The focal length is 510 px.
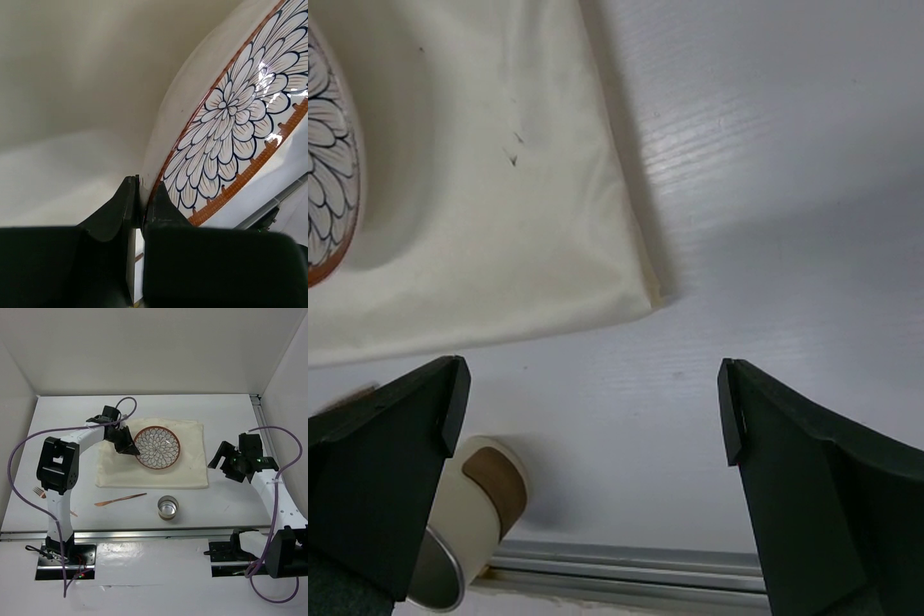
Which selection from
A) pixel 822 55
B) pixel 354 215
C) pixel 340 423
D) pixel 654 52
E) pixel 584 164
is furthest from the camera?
pixel 354 215

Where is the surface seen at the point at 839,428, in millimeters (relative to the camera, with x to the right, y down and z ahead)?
(41, 22, 92)

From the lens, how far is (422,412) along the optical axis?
0.402 ft

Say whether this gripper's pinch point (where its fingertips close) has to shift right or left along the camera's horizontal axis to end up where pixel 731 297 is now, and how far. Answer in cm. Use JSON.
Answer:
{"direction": "right", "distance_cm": 6.4}

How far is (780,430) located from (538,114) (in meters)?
0.198

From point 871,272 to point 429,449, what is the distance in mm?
188

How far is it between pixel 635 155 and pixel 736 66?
0.058 meters

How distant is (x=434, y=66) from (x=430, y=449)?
0.217 m

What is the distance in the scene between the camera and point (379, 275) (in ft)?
1.100

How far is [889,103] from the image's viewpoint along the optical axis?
0.192 metres

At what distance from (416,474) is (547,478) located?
0.774 ft

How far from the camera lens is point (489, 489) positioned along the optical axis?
0.315 metres

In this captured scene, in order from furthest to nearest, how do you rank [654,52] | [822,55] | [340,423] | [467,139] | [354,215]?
1. [354,215]
2. [467,139]
3. [654,52]
4. [822,55]
5. [340,423]

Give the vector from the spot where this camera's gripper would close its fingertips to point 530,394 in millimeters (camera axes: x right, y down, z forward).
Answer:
(-47, 37, 170)

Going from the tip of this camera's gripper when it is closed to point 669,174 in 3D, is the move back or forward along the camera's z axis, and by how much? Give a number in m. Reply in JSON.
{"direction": "forward", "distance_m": 0.086}

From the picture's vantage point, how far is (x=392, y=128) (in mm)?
287

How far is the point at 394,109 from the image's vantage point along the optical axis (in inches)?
11.08

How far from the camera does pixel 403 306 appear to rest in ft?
1.104

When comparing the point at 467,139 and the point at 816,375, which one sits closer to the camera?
the point at 816,375

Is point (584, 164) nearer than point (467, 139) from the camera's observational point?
Yes

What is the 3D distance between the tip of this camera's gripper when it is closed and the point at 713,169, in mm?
123

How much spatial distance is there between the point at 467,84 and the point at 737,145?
14.3 cm

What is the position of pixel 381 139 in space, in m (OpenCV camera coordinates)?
(-0.138, -0.099, 0.292)

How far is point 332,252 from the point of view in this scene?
0.305 metres

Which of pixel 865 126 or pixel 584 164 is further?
pixel 584 164

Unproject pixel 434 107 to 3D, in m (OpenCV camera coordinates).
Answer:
(-0.099, -0.109, 0.271)

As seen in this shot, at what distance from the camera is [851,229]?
213 mm
